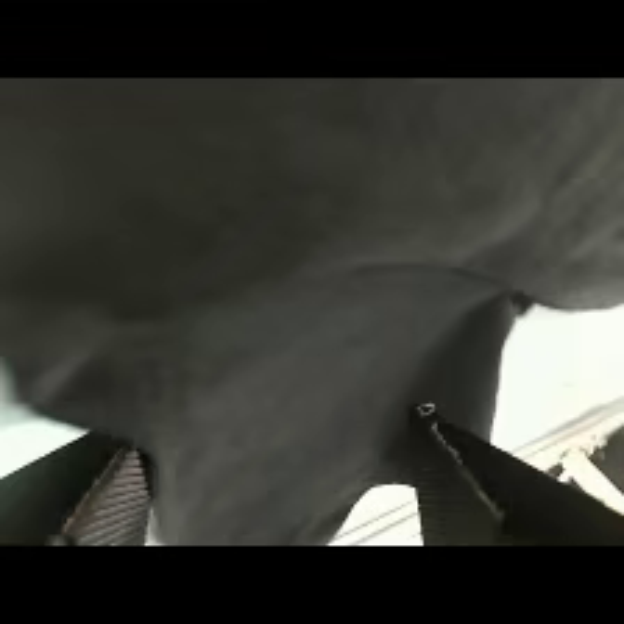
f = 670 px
Can you tell how far the spot at (617, 352) is from the camera? I need it in centimetres. No need to be exact. Answer in a sentence.
=> The estimated depth of the spot at (617, 352) from the camera is 41cm.
What distance is the spot at (619, 477) from the camera at? I need it in centimetres. No need to be exact. Tell me briefly.
=> The spot at (619, 477) appears at a camera distance of 59cm.
Please give distance of the spot at (617, 352) from the spot at (614, 363). I need it in centimetres. No need to be exact. Answer in a sentence.
=> Measured in 3D, the distance from the spot at (617, 352) to the spot at (614, 363) is 2cm.
Which would the camera see as farther away: the spot at (614, 363) or the spot at (617, 316)? Answer in a sentence.
=> Given the spot at (614, 363) and the spot at (617, 316), the farther one from the lens is the spot at (614, 363).
How far is the spot at (525, 391) from me, looking through this camera? I need it in centimetres. No need to be exact. Answer in a sentence.
=> The camera sees the spot at (525, 391) at a depth of 35cm.
Can you tell how far the spot at (611, 458) is from the camera? I need it in centimetres. No need to be exact. Answer in a sentence.
=> In camera coordinates, the spot at (611, 458) has a depth of 59cm.
Tell me how far into the scene the spot at (608, 335) sits, measured from the camera. I need it in centimetres. No need to be exact. Tell me briefly.
=> The camera is separated from the spot at (608, 335) by 38cm.
